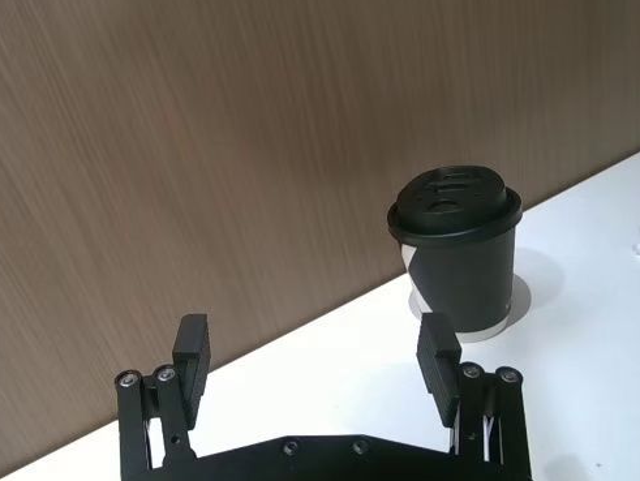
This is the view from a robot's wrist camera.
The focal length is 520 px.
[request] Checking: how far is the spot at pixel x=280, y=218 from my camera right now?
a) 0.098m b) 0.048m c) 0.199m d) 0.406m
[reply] d)
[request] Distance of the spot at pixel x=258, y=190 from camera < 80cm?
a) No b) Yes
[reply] b)
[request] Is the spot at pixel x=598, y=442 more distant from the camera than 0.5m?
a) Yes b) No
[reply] b)
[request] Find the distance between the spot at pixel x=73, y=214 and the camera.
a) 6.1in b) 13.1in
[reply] b)
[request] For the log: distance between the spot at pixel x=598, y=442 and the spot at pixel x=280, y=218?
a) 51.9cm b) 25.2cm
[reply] b)
